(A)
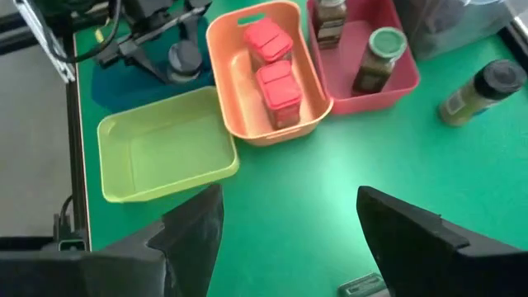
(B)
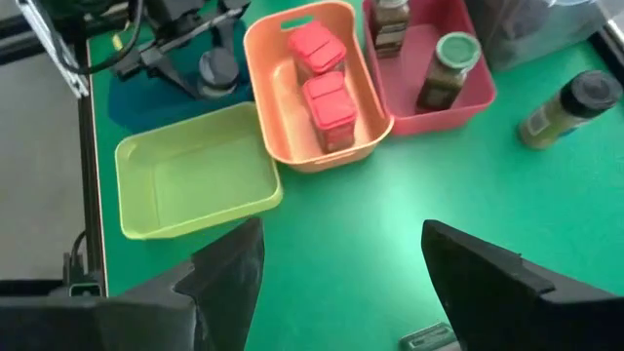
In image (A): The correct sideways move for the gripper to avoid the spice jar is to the left.
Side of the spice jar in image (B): right.
